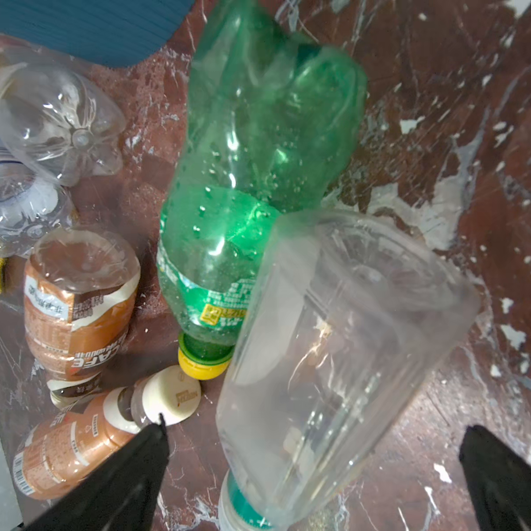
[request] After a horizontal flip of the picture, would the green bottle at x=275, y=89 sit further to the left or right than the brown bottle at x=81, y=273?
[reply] left
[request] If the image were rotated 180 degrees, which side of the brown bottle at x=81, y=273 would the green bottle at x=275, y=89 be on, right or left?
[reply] left
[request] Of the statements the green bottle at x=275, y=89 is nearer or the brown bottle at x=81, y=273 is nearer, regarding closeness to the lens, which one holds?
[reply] the green bottle is nearer
